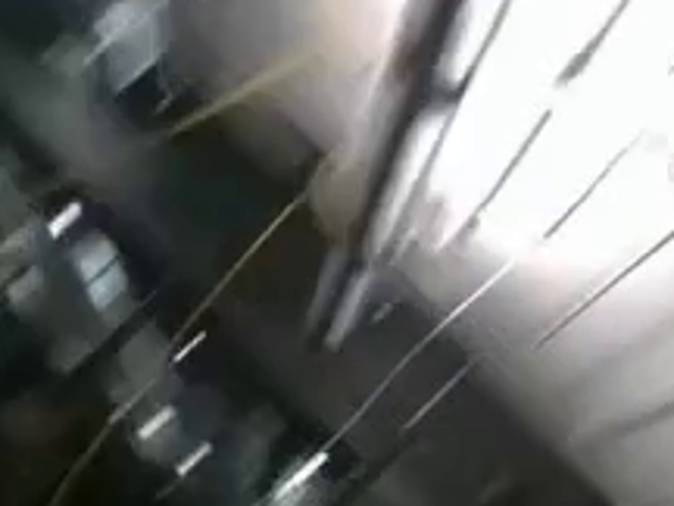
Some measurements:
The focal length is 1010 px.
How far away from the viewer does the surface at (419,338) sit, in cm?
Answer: 440
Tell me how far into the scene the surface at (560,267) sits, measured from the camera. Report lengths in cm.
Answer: 347
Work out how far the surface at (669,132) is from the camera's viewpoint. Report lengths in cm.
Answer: 266
